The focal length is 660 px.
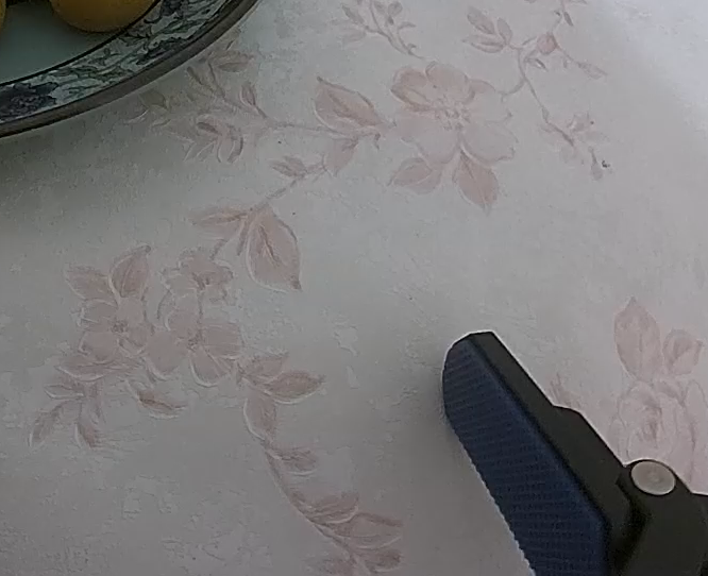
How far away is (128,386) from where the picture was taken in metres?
0.110

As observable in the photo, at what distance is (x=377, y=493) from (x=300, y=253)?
4.9cm

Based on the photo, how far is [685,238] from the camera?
6.20 inches

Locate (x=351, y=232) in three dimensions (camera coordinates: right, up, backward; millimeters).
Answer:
(-1, 11, -134)

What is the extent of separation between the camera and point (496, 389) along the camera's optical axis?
10.2 centimetres

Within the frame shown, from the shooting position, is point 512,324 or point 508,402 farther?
point 512,324

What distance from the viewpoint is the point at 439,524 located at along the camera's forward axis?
114 mm

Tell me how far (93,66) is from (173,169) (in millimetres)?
30

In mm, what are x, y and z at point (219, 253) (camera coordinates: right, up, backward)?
(-26, 7, -125)

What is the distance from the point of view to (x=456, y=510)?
0.380 feet

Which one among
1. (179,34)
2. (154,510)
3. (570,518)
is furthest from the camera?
(179,34)

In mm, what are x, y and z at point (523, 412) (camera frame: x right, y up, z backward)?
(26, -19, -95)

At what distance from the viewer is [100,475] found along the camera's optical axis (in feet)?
0.336

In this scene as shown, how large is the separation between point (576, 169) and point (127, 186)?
0.355 ft

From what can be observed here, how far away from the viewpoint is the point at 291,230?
131 mm

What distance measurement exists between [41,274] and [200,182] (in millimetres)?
38

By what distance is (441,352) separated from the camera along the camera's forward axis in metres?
0.128

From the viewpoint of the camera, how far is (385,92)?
153 millimetres

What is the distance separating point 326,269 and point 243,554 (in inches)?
2.23

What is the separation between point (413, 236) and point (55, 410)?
0.079m

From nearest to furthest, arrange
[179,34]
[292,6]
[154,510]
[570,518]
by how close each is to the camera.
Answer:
1. [570,518]
2. [154,510]
3. [179,34]
4. [292,6]

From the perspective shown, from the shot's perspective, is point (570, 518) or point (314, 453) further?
point (314, 453)
